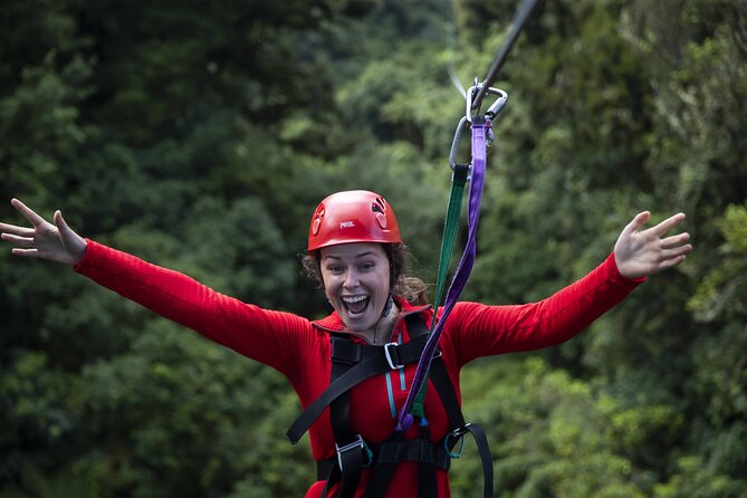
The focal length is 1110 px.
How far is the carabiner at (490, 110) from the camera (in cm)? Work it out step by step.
Endpoints: (465, 100), (507, 100)
Physical span ≈ 11.6 cm
Apparent span = 507 - 465 = 42 px
Distance from the camera = focal length · physical span / apparent span = 1110 · 11.6 / 42 = 306.6 cm
